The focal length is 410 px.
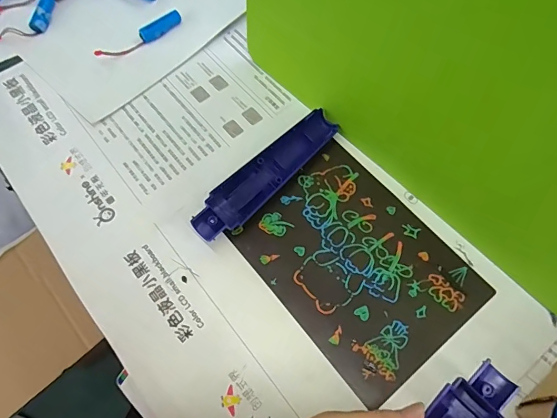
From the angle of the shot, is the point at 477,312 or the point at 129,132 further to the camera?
the point at 129,132

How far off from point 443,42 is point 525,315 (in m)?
0.26

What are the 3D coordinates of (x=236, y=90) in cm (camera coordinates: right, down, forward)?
(-4.4, -12.6, 43.8)

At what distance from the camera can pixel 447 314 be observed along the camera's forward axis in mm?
337

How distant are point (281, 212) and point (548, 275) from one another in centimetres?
27.3

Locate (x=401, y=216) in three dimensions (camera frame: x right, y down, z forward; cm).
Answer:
(11.2, 0.6, 37.4)

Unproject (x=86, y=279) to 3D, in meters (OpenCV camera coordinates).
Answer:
(-0.166, 0.060, 0.355)

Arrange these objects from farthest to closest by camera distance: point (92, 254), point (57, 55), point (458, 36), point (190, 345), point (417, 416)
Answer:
1. point (57, 55)
2. point (458, 36)
3. point (92, 254)
4. point (190, 345)
5. point (417, 416)

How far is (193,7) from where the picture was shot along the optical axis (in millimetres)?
479

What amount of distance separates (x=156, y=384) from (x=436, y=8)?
0.42 meters

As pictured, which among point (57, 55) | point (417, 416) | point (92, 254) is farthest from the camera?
point (57, 55)

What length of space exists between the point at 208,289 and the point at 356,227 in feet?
0.46

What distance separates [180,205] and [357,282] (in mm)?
173

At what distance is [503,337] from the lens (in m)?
0.33

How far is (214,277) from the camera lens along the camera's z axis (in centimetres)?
35.0

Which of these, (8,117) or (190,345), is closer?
(190,345)

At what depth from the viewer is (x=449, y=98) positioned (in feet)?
1.38

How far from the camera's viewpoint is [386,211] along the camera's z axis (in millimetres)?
376

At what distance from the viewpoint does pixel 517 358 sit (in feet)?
1.05

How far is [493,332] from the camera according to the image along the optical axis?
13.00 inches

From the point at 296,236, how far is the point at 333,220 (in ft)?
0.12

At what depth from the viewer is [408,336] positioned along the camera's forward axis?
0.33 meters

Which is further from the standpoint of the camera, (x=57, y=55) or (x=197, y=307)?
(x=57, y=55)
